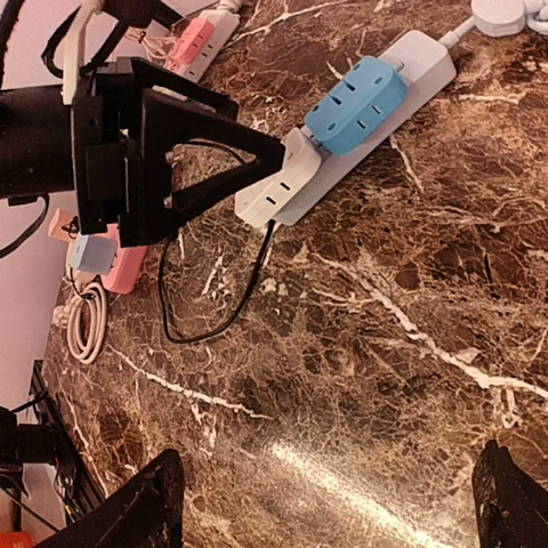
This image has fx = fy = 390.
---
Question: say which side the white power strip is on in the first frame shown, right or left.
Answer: right

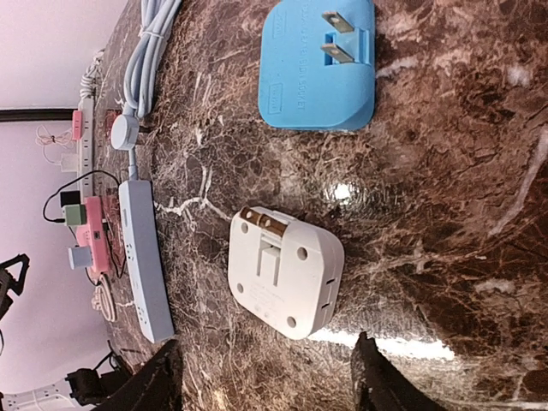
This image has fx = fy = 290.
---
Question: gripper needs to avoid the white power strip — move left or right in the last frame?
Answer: right

